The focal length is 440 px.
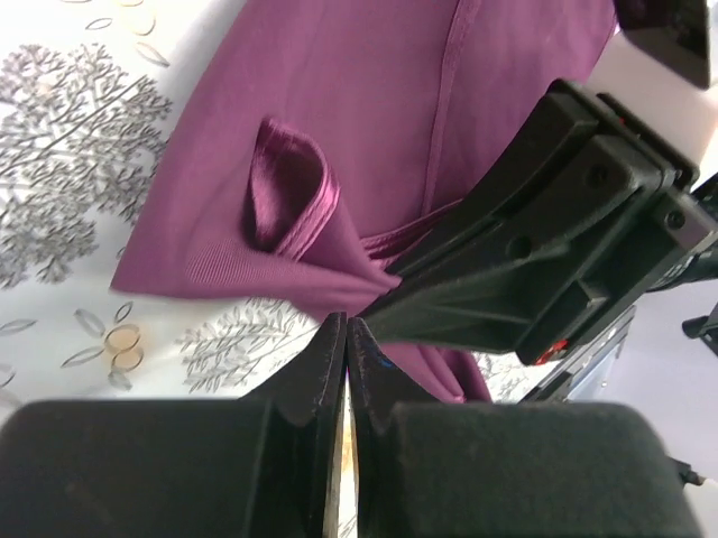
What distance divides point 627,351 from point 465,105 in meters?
0.599

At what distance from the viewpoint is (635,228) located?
0.146 m

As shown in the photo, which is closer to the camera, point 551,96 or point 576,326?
point 551,96

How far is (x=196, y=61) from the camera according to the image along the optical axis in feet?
0.398

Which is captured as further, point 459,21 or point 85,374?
point 459,21

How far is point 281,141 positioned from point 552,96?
95mm

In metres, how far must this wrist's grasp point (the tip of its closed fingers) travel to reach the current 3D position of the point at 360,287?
0.015

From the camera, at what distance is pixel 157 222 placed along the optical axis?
113 mm

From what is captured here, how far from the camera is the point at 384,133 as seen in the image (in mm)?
177

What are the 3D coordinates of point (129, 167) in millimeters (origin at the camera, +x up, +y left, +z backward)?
(29, 60, -119)

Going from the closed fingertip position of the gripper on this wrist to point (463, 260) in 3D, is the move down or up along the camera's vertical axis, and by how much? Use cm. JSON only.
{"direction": "up", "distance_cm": 2.3}

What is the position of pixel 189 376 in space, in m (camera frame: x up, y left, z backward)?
(-0.037, 0.057, -0.156)

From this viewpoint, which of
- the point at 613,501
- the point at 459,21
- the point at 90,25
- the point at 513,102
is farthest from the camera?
the point at 513,102

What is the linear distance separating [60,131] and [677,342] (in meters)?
0.714

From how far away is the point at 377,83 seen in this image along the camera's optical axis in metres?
0.165

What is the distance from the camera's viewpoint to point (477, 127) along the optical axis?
21.2cm

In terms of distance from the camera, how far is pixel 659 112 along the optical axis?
143mm

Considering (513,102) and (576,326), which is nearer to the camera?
(576,326)

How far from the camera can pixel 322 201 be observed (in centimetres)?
13.0

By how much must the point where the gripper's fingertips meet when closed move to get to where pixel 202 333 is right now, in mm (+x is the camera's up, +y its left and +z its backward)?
(-3, 50, -4)

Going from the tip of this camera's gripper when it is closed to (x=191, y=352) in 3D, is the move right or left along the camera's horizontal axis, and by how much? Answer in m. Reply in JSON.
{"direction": "left", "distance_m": 0.054}

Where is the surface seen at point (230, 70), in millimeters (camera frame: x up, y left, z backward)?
(53, 31, -115)

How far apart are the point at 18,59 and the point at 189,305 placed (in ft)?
0.259

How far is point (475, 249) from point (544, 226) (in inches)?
1.01

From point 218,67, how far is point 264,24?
20 millimetres

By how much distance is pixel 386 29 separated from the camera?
15.9cm

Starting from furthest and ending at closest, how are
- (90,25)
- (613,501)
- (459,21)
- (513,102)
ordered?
(513,102) > (459,21) > (90,25) > (613,501)
